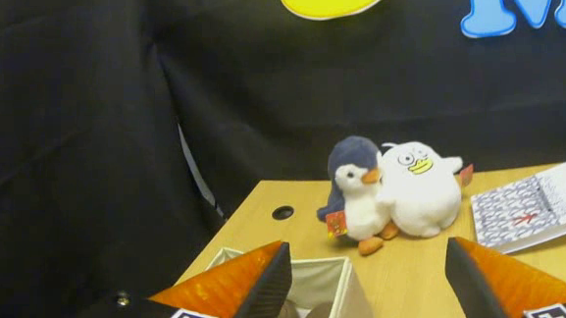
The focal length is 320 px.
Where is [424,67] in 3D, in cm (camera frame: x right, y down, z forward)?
(29.0, -21.9, 59.8)

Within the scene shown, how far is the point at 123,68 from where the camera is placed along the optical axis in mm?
867

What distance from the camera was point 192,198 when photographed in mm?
1135

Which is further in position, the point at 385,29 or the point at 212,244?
the point at 212,244

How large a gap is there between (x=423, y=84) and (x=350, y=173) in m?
0.295

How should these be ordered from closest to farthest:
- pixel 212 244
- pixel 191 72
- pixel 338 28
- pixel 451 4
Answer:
1. pixel 451 4
2. pixel 338 28
3. pixel 212 244
4. pixel 191 72

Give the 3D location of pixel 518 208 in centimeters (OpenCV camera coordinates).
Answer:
(39.8, 11.5, 44.8)

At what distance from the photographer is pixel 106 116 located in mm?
852

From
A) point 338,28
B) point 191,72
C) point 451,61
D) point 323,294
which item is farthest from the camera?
point 191,72

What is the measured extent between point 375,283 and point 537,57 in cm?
59.2

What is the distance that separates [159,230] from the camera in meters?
1.028

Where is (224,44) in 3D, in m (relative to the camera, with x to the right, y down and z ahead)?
(-0.175, -0.346, 0.824)

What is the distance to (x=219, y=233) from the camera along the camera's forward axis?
2.685ft

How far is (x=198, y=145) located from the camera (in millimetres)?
1093

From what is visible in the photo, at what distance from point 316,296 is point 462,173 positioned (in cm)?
38.4

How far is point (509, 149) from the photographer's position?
592 mm

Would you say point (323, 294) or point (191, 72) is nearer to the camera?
point (323, 294)

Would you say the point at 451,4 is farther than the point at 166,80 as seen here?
No

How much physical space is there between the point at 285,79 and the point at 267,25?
0.166m

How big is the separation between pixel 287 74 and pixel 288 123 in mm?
154

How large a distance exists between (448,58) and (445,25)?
8.1cm

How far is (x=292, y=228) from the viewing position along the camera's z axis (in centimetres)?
74.1

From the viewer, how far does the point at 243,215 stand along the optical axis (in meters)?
0.868
